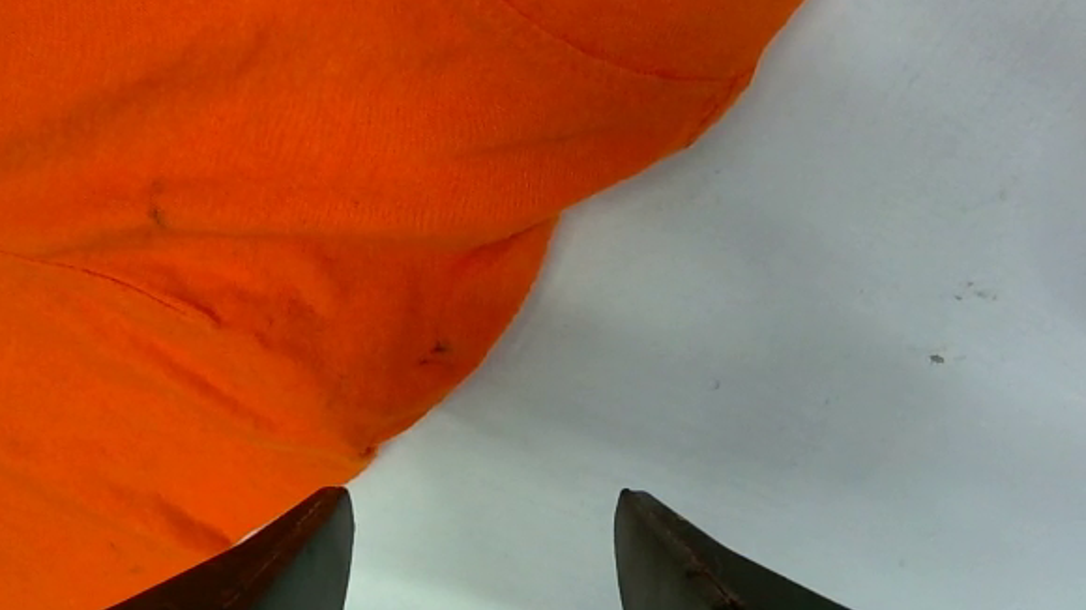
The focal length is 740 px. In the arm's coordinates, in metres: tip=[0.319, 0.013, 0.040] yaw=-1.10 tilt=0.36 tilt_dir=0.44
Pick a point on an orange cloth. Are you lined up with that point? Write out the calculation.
Orange cloth: pixel (225, 236)
Where the gripper would land: (481, 413)
Error right in the picture ≈ -0.053 m
Error up in the picture ≈ 0.047 m
Picture right, in the arm's axes = (cos(yaw), sin(yaw)) = (cos(-1.10), sin(-1.10)) = (0.454, -0.891)
Picture up, in the arm's axes = (-sin(yaw), cos(yaw)) = (0.891, 0.454)
Move = error right × picture right + error up × picture up = -0.053 × (0.454, -0.891) + 0.047 × (0.891, 0.454) = (0.018, 0.069) m
Target = tip + move = (0.319, 0.013) + (0.018, 0.069) = (0.337, 0.082) m
Length of the move = √(0.018² + 0.069²) = 0.071 m
Lined up (within 0.02 m)? 0.071 ≥ 0.02, so no
